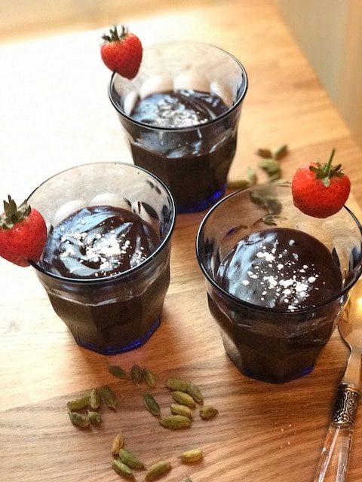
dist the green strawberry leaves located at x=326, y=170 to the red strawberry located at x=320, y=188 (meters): 0.010
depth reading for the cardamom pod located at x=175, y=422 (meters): 0.559
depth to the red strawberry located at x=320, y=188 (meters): 0.557
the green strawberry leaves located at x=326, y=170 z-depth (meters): 0.555
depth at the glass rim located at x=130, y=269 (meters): 0.551
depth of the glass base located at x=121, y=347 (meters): 0.599
